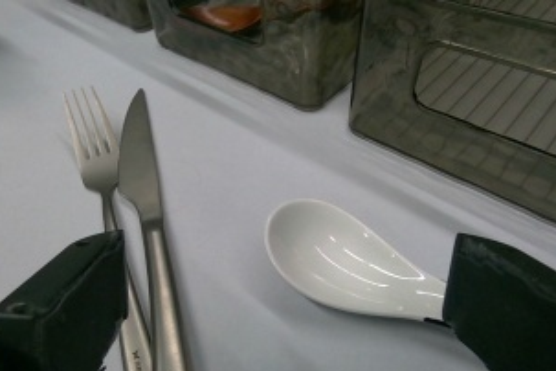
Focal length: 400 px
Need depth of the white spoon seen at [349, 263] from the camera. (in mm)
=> 153 mm.
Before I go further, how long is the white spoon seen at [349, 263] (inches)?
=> 2.6 in.
